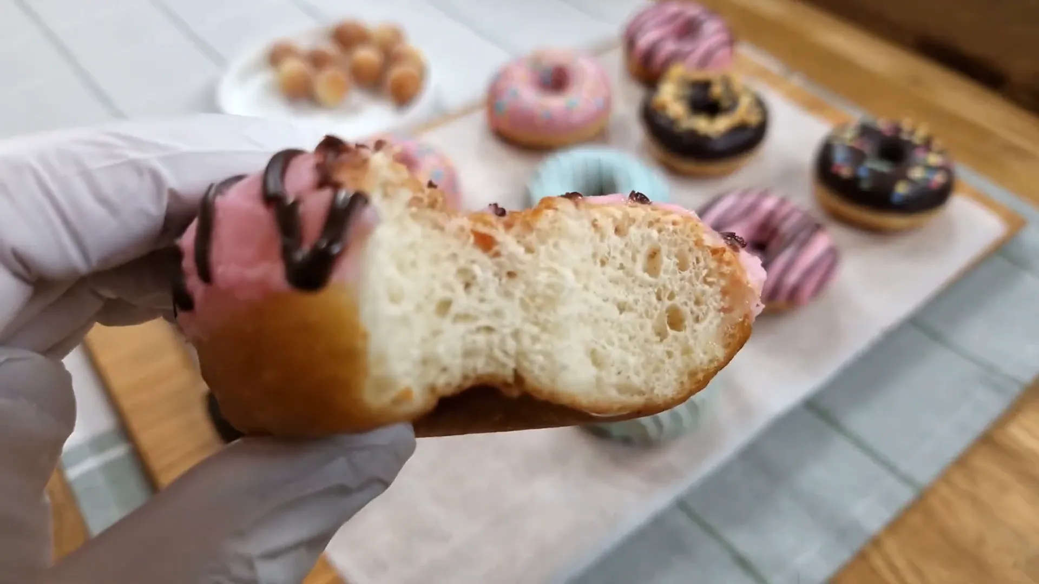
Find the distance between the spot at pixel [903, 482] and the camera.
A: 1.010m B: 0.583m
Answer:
B
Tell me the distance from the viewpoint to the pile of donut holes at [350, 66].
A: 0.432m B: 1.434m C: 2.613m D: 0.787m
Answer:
D
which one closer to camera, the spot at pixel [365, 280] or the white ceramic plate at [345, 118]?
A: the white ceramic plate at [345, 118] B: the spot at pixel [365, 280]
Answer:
B
